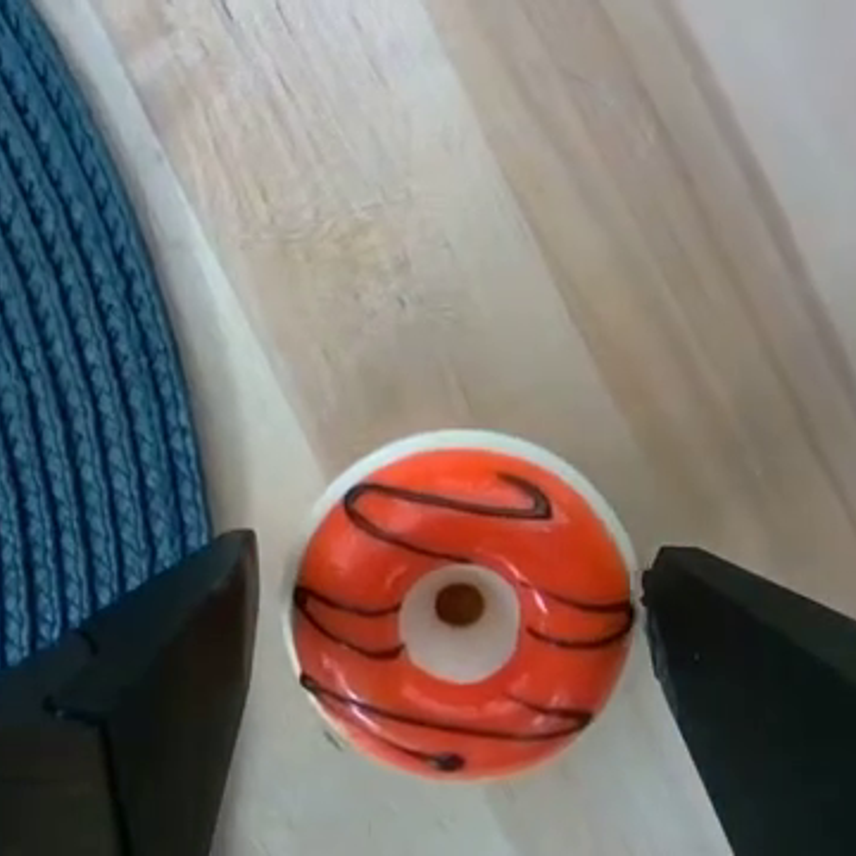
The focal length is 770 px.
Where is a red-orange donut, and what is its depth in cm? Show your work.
Position in the image: (464, 510)
Edge pixels: (304, 547), (621, 662)
Span in the image = √((621 − 304)² + (662 − 547)²) = 337 px
Actual span ≈ 4.5 cm
Distance = focal length × actual span / span in the image = 770 × 4.5 / 337 = 10.3 cm
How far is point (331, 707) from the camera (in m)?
0.104
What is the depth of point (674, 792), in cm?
12.3
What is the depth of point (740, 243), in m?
0.116
